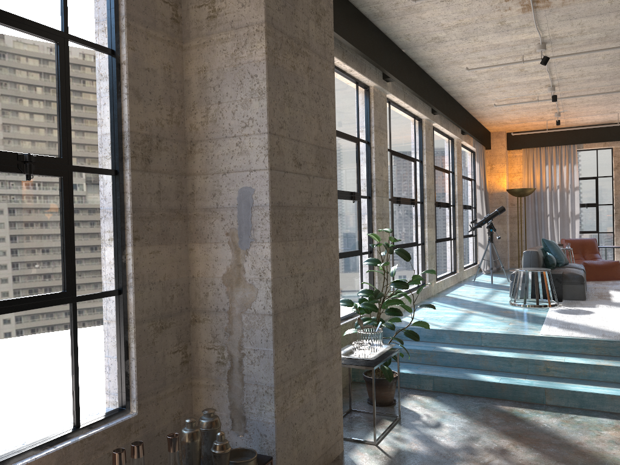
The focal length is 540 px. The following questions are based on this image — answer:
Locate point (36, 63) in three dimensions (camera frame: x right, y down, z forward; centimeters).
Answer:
(-123, -76, 240)

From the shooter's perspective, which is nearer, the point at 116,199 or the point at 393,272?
the point at 116,199

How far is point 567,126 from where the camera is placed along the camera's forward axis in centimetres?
1198

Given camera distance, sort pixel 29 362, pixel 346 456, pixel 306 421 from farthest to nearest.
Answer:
pixel 346 456 → pixel 306 421 → pixel 29 362

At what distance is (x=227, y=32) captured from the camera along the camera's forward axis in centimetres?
304

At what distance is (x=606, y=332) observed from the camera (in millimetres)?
5303

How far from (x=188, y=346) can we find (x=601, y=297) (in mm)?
6610

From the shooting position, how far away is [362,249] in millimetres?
5910

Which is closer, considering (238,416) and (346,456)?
(238,416)

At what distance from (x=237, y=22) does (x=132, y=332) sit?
1.79 m

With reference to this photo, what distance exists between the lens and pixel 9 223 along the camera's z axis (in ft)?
7.48

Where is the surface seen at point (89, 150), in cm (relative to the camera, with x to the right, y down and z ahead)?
(-109, -41, 266)

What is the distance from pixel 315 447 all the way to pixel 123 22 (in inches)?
107

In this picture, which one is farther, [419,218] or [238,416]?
[419,218]

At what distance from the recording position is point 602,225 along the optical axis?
12.0 metres

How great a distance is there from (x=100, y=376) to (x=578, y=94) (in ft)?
29.0

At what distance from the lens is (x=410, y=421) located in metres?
4.29

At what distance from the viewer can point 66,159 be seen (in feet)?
8.29

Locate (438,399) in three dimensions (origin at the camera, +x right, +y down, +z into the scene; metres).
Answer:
(1.15, 1.50, 4.81)

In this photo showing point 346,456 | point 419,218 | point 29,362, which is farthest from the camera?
point 419,218

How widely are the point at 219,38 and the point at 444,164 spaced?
23.2 feet

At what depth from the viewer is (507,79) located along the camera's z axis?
25.9 feet

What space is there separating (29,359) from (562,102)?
9564 millimetres
